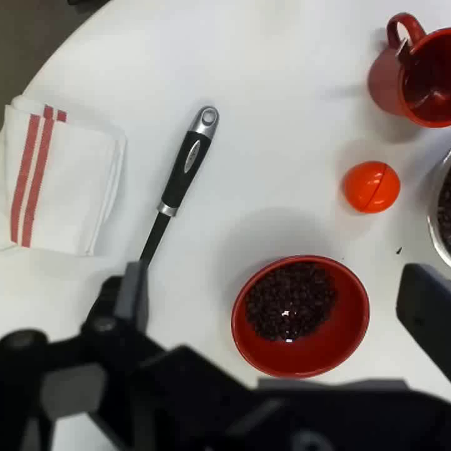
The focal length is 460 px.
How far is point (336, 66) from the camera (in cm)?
50.4
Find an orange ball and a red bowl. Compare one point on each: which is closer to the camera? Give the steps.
Orange ball: at (371, 186), depth ≈ 49.9 cm
Red bowl: at (342, 339), depth ≈ 58.1 cm
Depths: 49.9 < 58.1
Closer: orange ball
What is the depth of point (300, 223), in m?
0.562
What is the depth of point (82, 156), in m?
0.483
